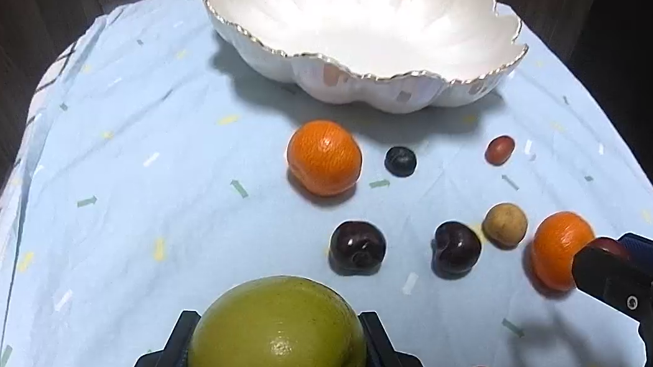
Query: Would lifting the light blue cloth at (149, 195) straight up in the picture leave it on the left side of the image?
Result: Yes.
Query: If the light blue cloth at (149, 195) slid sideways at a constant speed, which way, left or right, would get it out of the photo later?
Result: Right.
